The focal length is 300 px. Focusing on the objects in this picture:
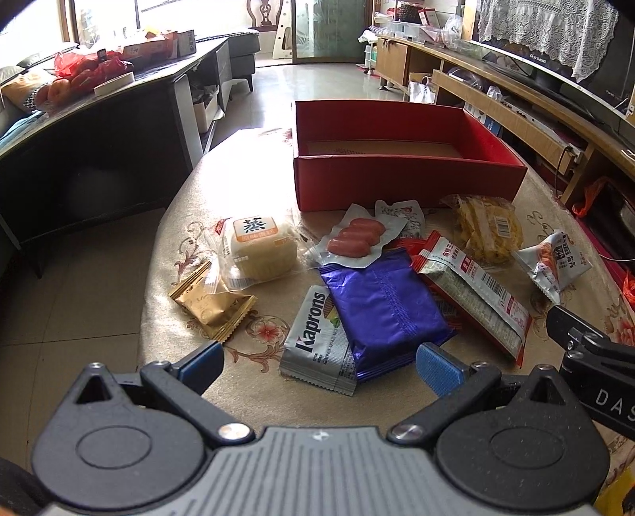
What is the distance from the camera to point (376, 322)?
0.654 ft

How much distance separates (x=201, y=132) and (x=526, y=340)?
93.9cm

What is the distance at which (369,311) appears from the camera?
0.206 meters

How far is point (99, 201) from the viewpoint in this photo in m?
0.509

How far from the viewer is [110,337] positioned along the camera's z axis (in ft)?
1.593

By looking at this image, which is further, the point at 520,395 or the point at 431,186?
the point at 431,186

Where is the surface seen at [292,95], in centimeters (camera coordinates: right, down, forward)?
(-15.9, -100.6, 143.5)

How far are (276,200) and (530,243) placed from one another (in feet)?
1.011

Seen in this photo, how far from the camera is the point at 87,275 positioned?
572 millimetres

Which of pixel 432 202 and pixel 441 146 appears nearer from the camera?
pixel 432 202

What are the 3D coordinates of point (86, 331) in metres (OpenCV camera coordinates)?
(-0.511, 0.123, 0.486)

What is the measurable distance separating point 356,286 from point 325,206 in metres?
0.120

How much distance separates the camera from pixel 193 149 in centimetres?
52.4

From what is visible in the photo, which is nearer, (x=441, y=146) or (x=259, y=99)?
(x=441, y=146)

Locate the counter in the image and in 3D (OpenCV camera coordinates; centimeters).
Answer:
(253, 389), at (-4.8, 8.2, 19.6)

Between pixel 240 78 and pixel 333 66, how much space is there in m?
1.069

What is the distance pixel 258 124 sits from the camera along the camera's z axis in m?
1.141

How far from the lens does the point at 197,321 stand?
225 millimetres
